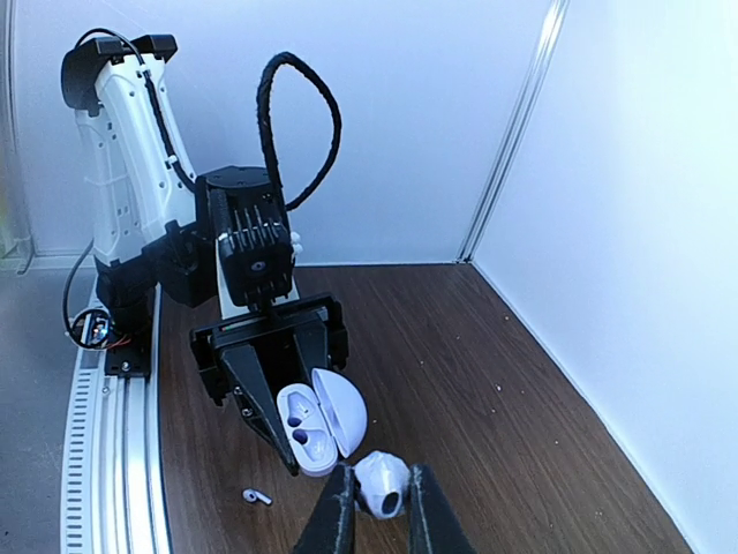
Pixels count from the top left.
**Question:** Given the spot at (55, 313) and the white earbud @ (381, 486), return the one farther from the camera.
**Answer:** Probably the spot at (55, 313).

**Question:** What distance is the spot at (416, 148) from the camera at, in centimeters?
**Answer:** Its depth is about 77.8 cm.

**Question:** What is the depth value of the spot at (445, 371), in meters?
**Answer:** Close to 0.635 m.

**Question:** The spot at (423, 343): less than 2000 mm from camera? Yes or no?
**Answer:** yes

